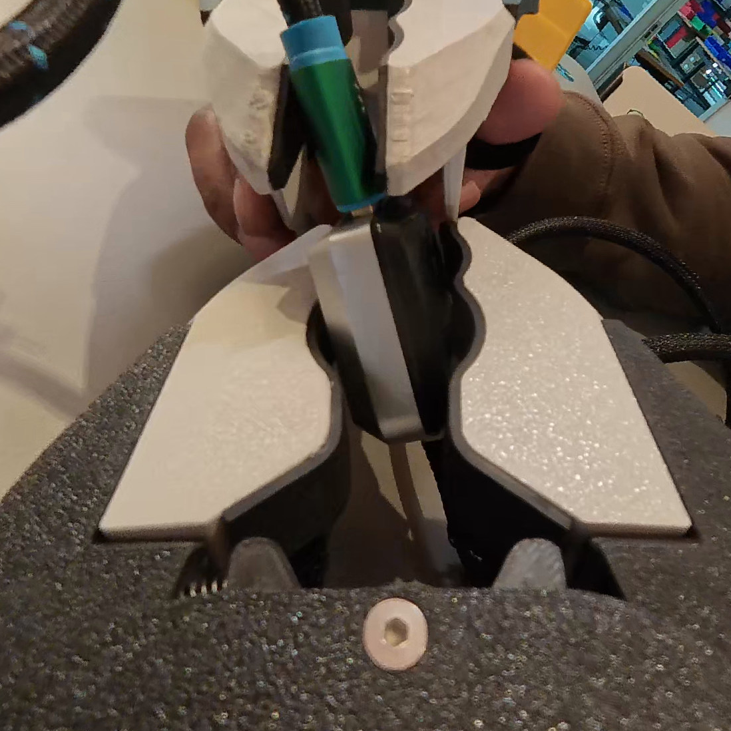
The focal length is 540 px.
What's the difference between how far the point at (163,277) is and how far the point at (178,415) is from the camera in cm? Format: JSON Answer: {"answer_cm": 10.0}
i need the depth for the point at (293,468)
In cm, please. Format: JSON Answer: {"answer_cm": 7.3}
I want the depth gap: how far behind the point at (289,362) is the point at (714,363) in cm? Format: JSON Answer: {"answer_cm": 29.5}
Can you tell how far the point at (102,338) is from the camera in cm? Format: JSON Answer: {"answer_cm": 16.2}
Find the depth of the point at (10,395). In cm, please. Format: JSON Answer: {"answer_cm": 14.5}
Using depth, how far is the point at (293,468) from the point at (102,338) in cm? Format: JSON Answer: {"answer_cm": 11.4}
